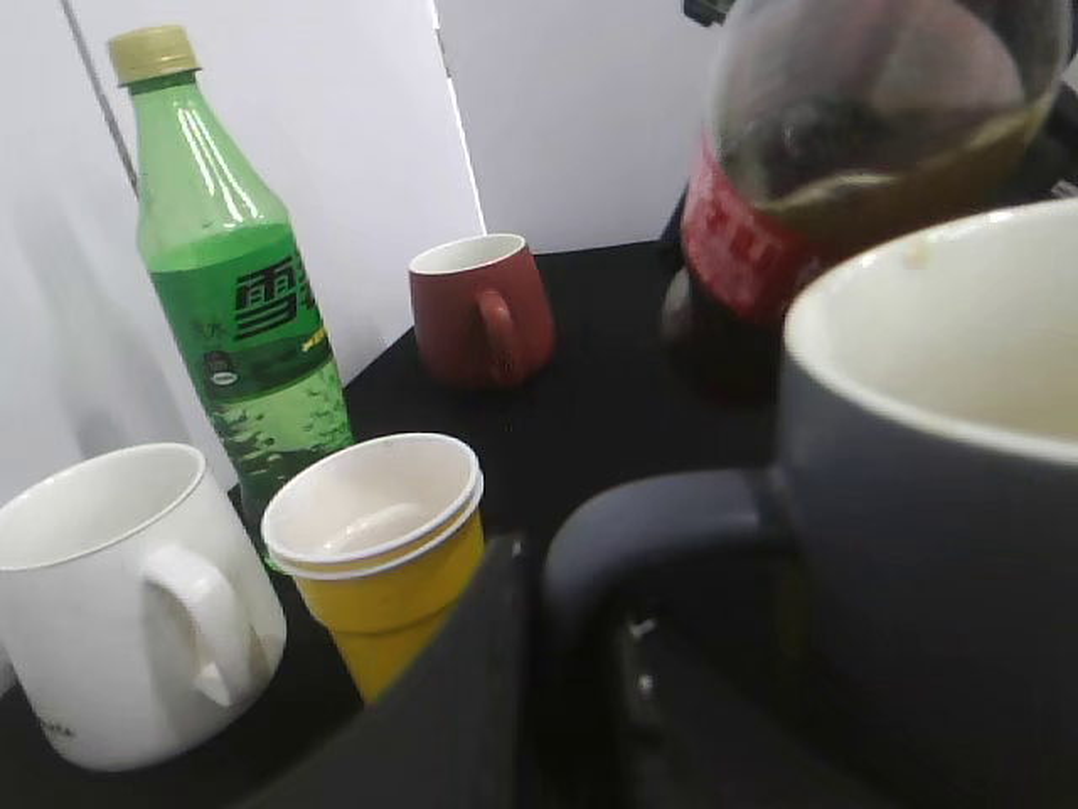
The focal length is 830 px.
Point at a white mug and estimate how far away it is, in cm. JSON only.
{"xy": [127, 590], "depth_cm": 27.8}
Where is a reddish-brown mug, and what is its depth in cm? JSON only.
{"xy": [484, 307], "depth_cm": 50.2}
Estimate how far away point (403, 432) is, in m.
0.50
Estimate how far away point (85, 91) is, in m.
0.42
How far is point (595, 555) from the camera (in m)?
0.09
